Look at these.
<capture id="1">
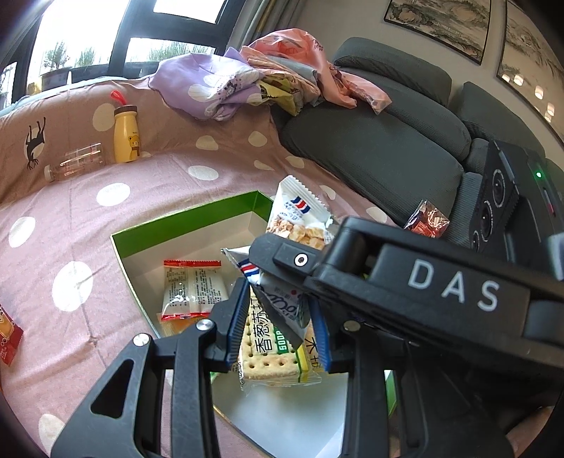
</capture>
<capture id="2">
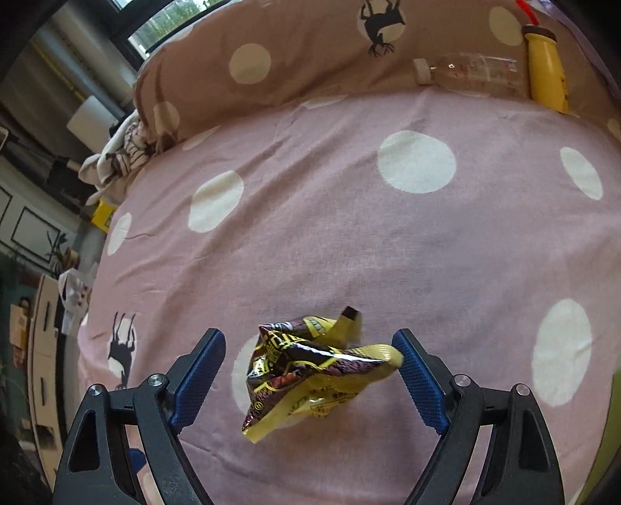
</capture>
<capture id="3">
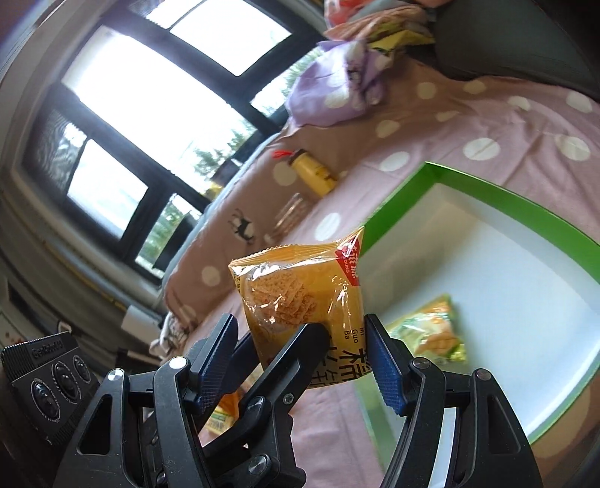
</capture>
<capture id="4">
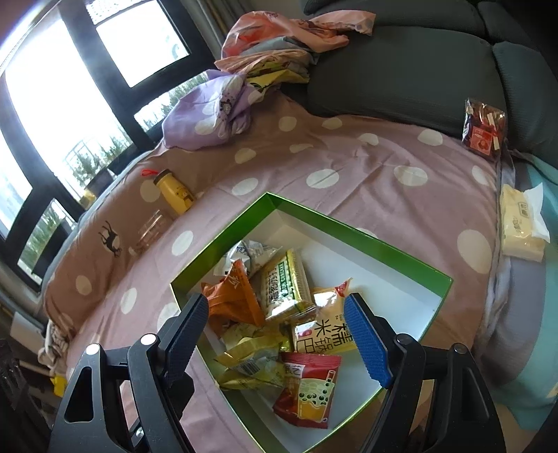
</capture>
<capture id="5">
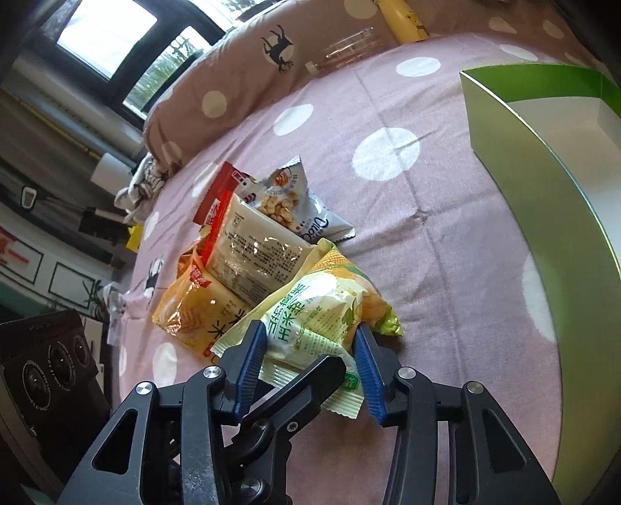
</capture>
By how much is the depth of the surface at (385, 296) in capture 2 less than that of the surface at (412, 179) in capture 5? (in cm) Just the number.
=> 2.8
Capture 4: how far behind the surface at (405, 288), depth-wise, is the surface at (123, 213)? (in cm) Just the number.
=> 32.5
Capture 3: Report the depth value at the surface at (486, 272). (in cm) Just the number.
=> 17.4
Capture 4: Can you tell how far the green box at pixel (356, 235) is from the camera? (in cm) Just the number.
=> 20.7
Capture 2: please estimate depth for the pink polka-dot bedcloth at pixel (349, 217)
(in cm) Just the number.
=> 16.6
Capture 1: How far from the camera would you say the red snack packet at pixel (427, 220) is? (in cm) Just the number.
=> 49.5
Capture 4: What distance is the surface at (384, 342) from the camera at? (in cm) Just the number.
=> 6.8
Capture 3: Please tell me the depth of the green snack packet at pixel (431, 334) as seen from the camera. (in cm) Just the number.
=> 16.4
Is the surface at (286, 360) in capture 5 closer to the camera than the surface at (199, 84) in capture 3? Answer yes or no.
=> Yes.
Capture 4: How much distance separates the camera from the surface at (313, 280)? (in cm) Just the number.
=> 26.8
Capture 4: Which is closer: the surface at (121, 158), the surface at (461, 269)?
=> surface at (461, 269)
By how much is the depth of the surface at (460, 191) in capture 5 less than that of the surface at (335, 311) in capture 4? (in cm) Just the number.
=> 5.6
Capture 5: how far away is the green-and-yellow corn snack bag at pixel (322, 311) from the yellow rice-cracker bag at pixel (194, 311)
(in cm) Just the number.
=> 11.4
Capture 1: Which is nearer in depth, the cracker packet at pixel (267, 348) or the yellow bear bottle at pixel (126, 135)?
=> cracker packet
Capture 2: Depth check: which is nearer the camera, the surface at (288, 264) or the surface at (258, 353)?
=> surface at (258, 353)
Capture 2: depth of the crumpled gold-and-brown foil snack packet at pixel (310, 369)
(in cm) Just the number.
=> 9.1
